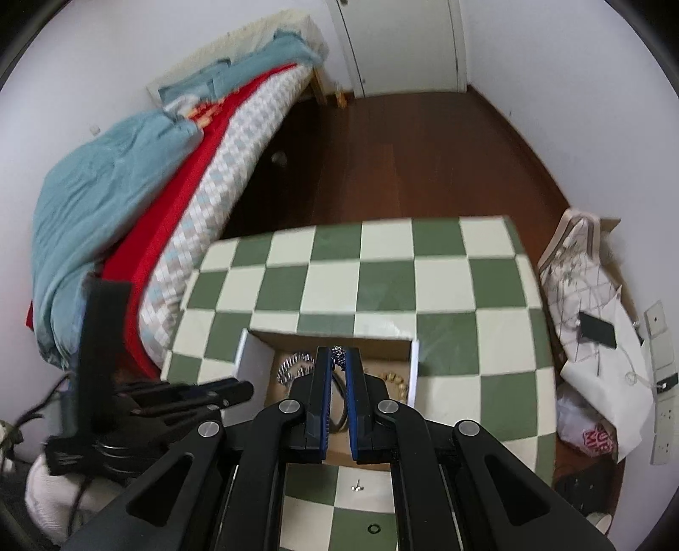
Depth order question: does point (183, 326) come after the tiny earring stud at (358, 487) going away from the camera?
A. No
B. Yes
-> B
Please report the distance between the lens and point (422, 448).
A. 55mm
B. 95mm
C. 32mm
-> A
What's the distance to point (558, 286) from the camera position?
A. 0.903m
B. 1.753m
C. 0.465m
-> C
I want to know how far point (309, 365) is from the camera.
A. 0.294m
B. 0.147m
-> A
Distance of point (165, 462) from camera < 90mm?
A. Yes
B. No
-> A
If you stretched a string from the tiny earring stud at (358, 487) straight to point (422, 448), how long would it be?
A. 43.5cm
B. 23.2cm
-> B
